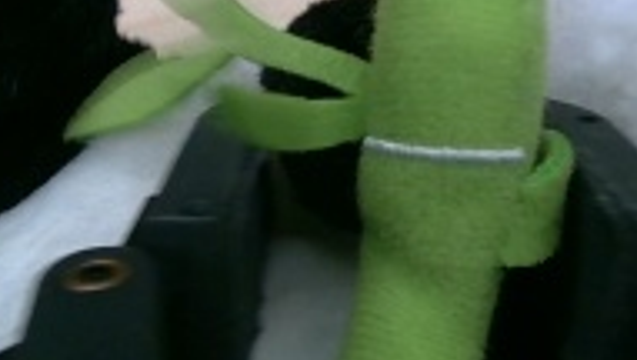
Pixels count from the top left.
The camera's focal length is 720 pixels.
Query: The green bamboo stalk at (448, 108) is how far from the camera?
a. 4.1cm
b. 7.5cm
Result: b
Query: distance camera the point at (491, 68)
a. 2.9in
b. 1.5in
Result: a
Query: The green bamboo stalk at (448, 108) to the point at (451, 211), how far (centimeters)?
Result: 1.1cm.
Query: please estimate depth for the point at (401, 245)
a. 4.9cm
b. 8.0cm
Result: b
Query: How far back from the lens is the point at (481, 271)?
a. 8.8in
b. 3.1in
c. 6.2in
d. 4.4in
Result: b
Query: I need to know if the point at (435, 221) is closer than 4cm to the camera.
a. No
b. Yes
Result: a
